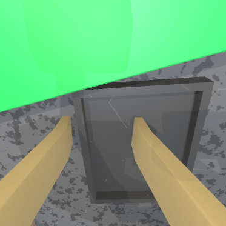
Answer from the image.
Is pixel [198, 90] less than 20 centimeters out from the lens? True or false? true
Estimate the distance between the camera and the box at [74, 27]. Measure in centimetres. roughly 7.6 centimeters
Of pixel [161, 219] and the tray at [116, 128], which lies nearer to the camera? the tray at [116, 128]
